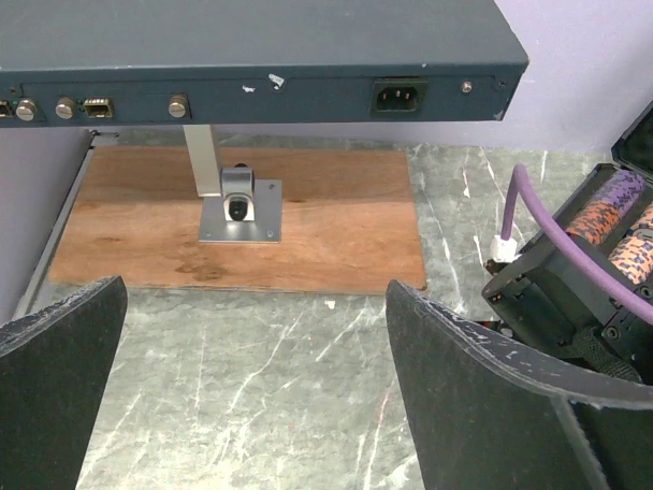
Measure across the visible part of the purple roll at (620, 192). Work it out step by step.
Physical span ≈ 3.8 cm
Opposite edges: (607, 181), (633, 204)
Span in the image = √((633 − 607)² + (204 − 181)²) = 35 px
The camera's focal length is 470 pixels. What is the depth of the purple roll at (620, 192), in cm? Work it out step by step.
Depth = focal length × physical span ÷ span in the image = 470 × 3.8 ÷ 35 = 51.0 cm
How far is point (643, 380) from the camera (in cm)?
24.0
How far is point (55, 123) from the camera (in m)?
0.288
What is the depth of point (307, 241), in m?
0.564
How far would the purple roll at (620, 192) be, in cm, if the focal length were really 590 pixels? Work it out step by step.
Depth = focal length × physical span ÷ span in the image = 590 × 3.8 ÷ 35 = 64.1 cm
